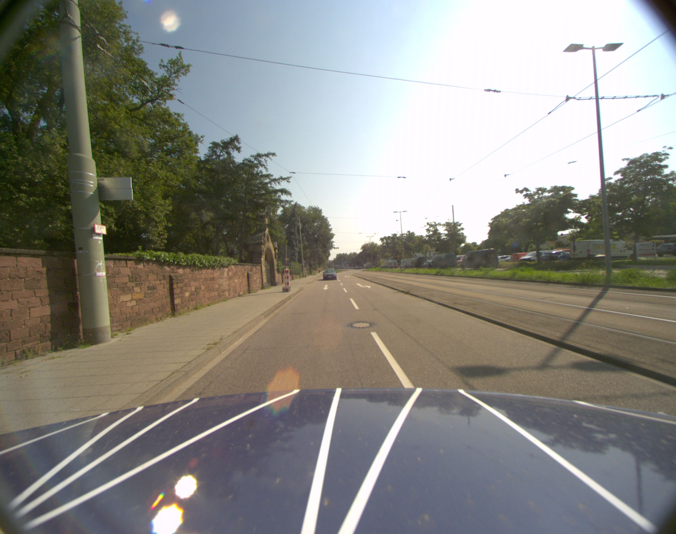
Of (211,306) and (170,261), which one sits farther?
(211,306)

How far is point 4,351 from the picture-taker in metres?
3.92

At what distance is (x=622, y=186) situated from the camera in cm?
2196

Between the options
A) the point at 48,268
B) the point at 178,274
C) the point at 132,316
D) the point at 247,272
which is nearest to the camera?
the point at 48,268

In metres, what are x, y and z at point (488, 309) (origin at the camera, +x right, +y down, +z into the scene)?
(4.77, 1.27, 7.61)

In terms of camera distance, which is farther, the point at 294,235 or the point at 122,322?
the point at 294,235

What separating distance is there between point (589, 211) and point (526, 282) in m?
16.5

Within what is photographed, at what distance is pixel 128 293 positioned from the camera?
639 centimetres

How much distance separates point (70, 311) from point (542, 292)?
595 inches

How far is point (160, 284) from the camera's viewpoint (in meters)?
7.52

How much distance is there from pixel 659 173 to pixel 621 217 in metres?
4.08

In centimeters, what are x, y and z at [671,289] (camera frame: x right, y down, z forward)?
(1070, 65, 764)

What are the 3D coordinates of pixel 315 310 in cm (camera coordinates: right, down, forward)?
(-92, 160, 922)

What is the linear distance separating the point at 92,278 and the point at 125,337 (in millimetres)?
1946

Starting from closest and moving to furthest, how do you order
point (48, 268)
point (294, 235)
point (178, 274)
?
point (48, 268), point (178, 274), point (294, 235)

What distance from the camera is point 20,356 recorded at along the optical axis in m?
4.15

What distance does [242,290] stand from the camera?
14.2 metres

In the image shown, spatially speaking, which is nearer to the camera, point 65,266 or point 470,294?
point 65,266

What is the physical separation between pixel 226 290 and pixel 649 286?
17.2 m

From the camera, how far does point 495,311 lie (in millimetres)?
7356

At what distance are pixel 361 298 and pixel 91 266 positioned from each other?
9798 mm

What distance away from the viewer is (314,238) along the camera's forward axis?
61601 millimetres

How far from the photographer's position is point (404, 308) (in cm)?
883
